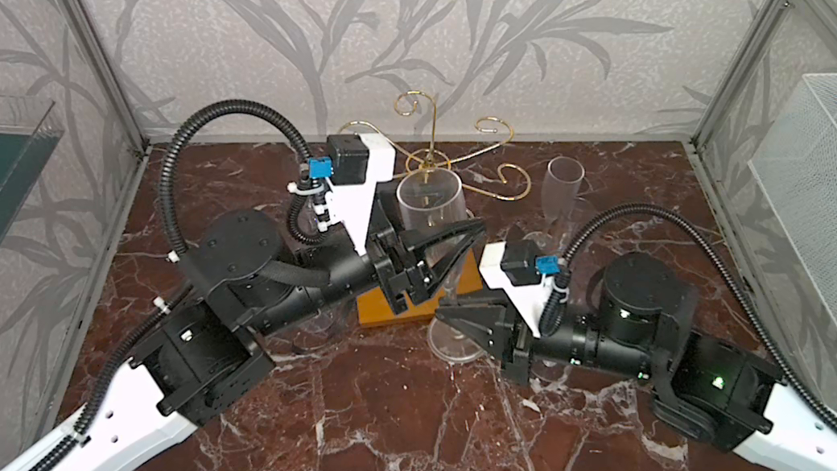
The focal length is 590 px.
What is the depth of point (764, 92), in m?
1.099
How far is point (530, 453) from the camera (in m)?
0.841
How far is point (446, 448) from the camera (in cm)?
84.7
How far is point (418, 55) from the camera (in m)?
1.126
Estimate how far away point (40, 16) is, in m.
0.953
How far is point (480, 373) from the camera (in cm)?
92.0
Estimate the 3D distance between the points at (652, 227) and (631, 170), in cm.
14.1
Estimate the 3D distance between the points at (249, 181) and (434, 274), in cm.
76.2
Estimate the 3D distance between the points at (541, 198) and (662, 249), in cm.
28.4
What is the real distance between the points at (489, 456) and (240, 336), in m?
0.532
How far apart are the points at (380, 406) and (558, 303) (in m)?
0.469
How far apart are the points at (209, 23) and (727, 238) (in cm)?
103.3
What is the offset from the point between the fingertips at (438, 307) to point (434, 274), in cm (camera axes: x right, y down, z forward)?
-1.1, -4.9, -11.2
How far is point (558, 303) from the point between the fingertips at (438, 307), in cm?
13.6
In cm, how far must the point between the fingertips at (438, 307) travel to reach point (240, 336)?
22.4
